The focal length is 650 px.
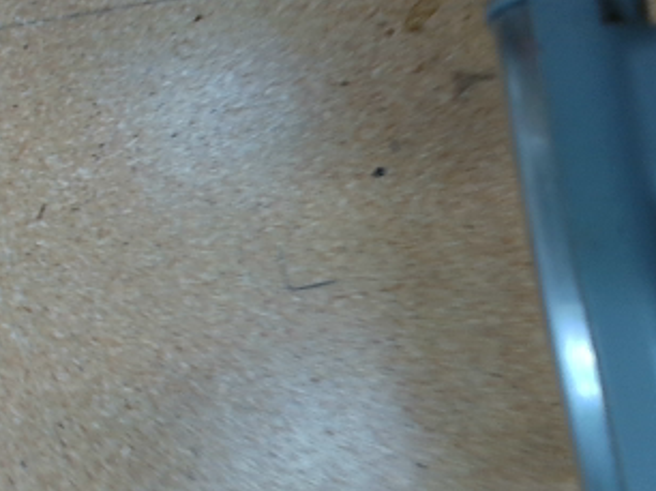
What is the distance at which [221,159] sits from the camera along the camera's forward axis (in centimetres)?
22.2

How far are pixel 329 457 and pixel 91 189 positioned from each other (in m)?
0.118

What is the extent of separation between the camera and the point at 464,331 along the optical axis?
216mm

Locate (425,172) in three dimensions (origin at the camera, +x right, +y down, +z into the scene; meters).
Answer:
(0.033, -0.025, 0.222)

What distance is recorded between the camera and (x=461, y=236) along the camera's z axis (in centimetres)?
22.0

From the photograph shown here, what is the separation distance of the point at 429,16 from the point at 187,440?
0.164 meters

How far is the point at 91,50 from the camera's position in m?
0.226

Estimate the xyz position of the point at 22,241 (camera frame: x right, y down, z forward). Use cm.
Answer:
(-10.0, -0.1, 21.9)

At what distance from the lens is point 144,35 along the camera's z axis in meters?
0.227

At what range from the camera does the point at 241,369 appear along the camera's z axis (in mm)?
214

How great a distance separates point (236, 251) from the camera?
0.219 m

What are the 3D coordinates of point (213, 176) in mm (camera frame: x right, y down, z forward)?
(-39, -23, 222)

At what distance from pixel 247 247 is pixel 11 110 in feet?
0.300

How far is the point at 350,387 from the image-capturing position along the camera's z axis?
21.4cm

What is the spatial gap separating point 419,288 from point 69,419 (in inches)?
4.73

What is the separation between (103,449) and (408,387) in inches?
3.91

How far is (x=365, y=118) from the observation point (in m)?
0.224

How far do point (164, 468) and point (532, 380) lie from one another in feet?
0.400
